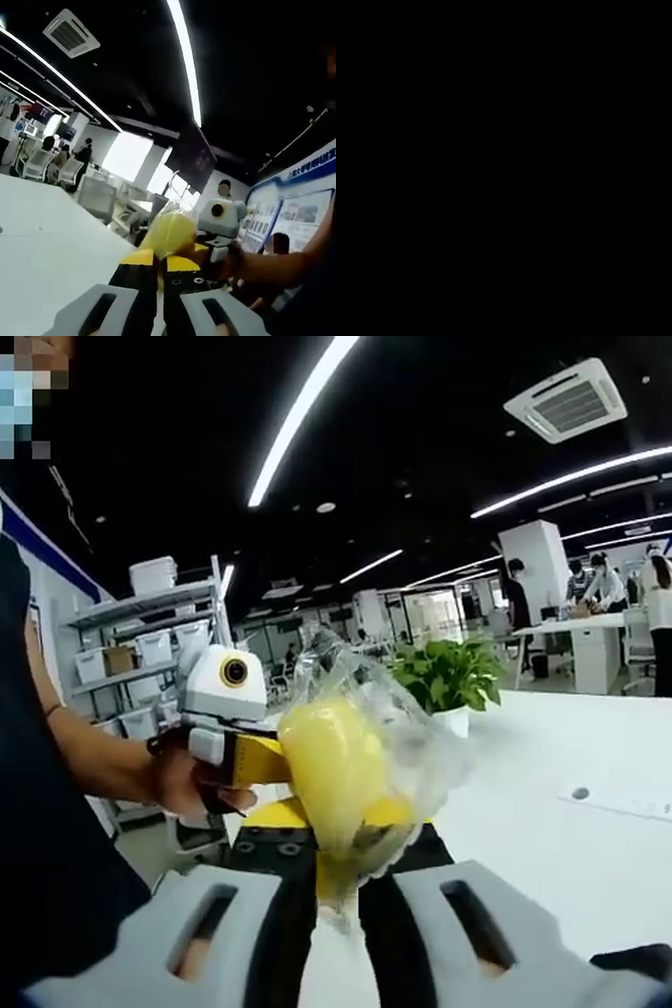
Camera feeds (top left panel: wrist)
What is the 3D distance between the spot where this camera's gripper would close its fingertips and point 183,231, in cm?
2.3

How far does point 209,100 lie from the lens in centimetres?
234.9

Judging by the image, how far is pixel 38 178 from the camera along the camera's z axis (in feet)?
5.430

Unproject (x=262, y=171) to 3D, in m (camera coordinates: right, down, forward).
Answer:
(2.411, 0.028, 3.244)

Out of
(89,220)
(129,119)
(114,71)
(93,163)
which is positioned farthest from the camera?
(129,119)

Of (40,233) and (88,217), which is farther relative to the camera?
(88,217)

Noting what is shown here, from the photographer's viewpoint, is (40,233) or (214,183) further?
(214,183)

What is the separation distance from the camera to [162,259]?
0.328 ft

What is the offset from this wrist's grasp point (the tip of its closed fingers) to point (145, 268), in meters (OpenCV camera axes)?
(-0.006, 0.002, -0.041)

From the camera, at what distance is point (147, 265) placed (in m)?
0.081

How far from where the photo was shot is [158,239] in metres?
0.111

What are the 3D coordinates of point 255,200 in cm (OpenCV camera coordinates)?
(212.3, 73.8, 308.3)

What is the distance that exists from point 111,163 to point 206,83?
4109 mm

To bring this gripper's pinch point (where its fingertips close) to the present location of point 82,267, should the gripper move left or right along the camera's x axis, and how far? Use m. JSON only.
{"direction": "left", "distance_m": 0.295}

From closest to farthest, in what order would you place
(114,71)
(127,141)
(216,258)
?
(216,258)
(114,71)
(127,141)

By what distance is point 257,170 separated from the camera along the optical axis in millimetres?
3360

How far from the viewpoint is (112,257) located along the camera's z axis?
1.794 feet

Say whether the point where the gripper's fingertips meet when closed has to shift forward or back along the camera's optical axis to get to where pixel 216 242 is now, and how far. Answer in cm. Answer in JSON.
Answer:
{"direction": "forward", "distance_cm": 9.3}

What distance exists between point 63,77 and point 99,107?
1.525 meters

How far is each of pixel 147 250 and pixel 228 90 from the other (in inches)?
95.44

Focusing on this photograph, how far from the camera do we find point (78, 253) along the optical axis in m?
0.430

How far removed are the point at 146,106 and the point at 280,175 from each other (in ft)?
10.897

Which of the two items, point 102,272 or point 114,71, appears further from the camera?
point 114,71

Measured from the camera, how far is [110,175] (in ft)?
14.825

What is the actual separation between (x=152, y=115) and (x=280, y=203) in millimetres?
3500

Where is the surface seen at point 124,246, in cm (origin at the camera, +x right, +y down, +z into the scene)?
(-24.0, 43.3, 72.1)

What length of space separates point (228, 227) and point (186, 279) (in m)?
0.196
